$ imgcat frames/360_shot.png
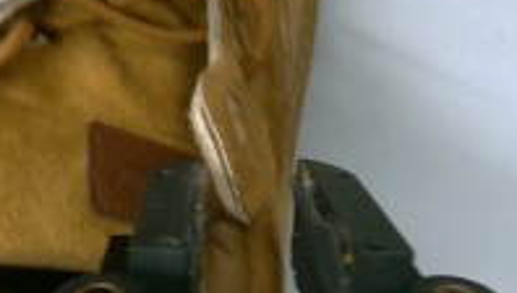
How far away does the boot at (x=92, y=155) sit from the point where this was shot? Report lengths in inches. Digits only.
5.4

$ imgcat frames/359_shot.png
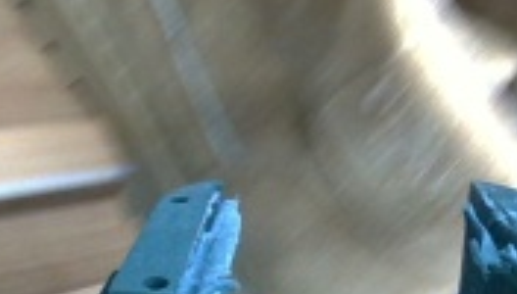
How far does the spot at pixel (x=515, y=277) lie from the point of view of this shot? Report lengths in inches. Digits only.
3.2

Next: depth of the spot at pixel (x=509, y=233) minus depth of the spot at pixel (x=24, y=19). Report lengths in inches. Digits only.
-6.3

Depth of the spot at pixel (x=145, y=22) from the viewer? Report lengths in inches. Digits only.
8.9

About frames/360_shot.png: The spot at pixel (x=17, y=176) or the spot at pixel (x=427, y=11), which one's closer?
spot at pixel (x=17, y=176)

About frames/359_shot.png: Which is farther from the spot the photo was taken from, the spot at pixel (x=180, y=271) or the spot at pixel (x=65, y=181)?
spot at pixel (x=65, y=181)

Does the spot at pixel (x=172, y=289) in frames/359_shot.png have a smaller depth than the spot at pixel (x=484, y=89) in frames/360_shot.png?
Yes

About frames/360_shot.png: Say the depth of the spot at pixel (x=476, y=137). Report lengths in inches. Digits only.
10.0

